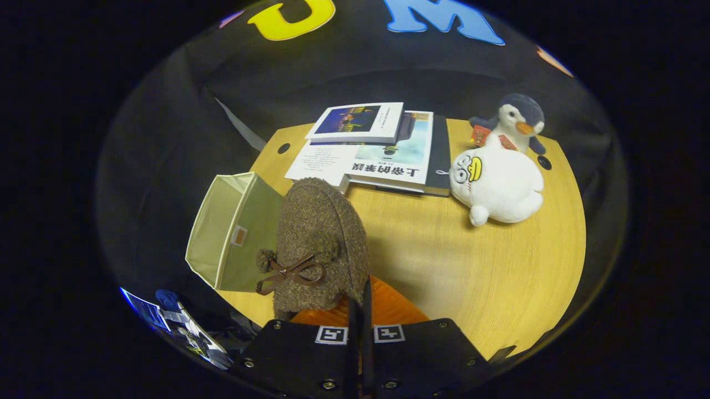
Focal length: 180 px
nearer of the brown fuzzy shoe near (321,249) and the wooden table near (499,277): the brown fuzzy shoe
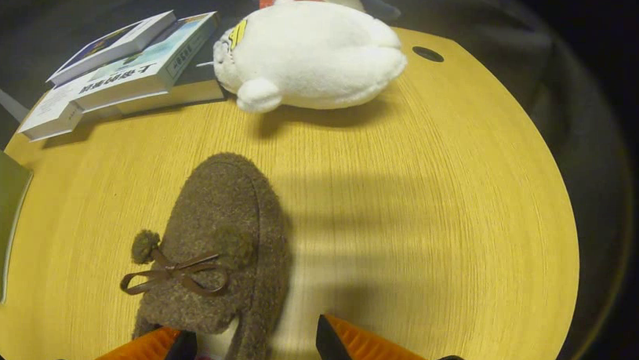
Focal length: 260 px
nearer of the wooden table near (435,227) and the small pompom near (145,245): the small pompom
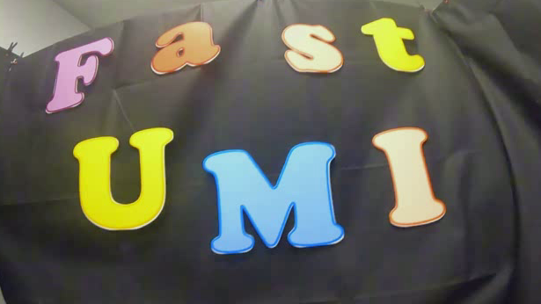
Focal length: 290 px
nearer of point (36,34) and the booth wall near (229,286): the booth wall near (229,286)
